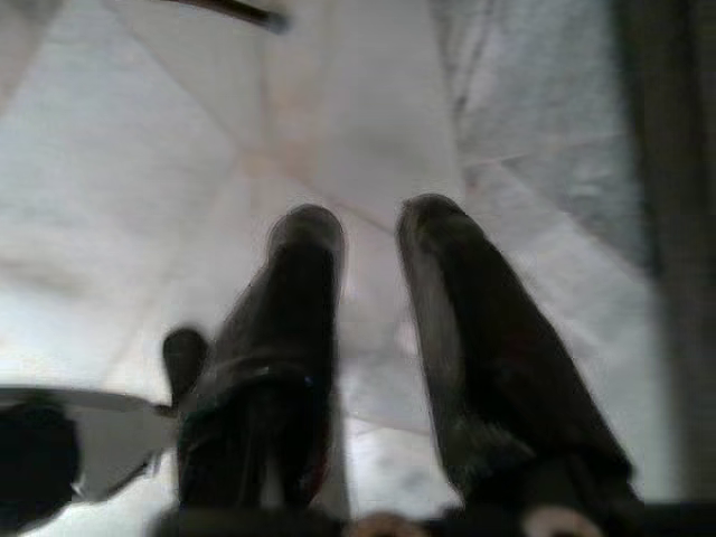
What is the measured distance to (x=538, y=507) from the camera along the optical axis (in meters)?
0.069

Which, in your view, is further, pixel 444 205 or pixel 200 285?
pixel 200 285

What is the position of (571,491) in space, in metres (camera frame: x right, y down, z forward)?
(0.034, 0.036, 0.070)

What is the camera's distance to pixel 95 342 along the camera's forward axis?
0.659 meters

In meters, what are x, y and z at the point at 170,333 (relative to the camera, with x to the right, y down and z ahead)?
(-0.270, 0.102, 0.655)

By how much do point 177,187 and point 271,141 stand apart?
0.151 meters

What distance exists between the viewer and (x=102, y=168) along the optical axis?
0.653 metres

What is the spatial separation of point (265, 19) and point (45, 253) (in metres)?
0.462

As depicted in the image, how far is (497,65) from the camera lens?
25.48 inches

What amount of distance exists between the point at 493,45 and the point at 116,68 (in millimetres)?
547

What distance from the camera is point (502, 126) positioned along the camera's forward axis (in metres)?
0.645

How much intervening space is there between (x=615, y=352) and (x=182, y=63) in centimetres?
76.1

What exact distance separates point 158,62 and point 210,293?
1.128 ft

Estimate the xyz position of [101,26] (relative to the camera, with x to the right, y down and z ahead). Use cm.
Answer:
(-37.0, -34.5, 65.3)

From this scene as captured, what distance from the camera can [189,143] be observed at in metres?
0.651

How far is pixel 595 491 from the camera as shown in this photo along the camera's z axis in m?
0.070

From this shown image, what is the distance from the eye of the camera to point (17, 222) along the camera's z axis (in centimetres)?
65.8

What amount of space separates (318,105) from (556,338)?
2.023 feet

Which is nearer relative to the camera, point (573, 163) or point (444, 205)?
point (444, 205)

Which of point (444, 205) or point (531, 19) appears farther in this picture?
point (531, 19)

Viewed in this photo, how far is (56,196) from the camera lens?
655 millimetres
